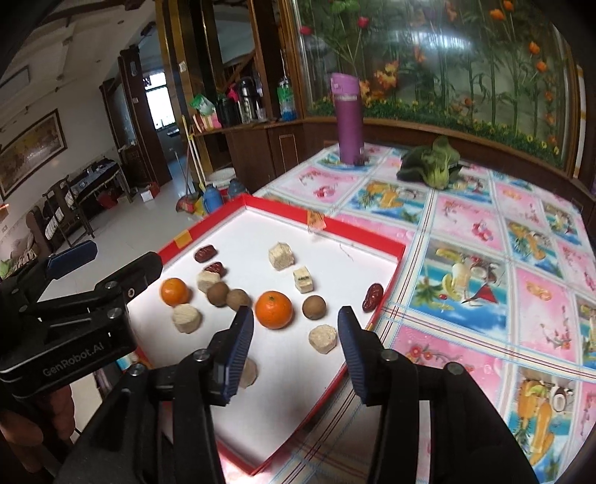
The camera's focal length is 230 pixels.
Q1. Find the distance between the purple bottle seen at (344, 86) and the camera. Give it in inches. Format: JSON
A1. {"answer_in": 14.9}

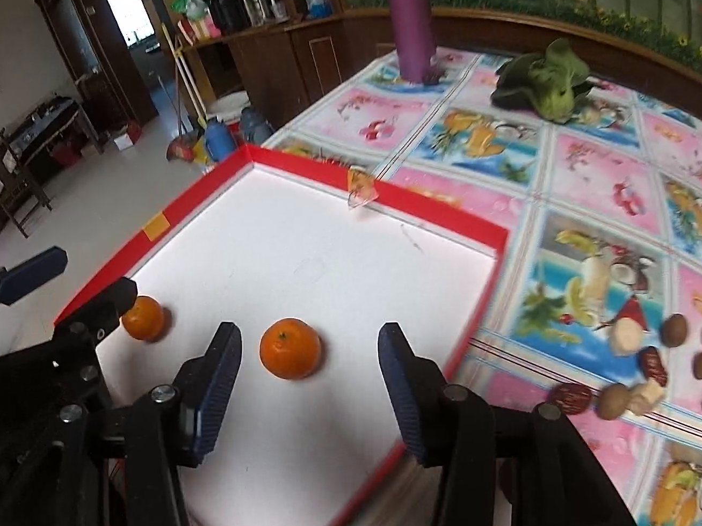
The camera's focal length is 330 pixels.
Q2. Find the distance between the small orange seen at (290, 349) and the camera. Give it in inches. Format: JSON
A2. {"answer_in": 6.3}

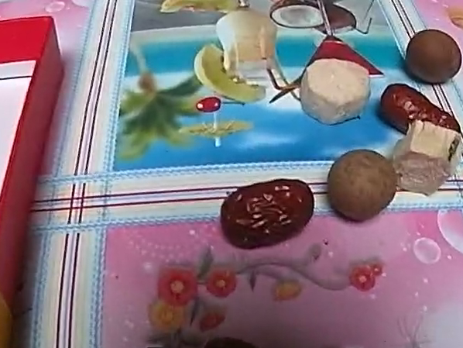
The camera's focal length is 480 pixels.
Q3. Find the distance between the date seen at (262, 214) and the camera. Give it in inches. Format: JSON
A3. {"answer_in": 5.1}

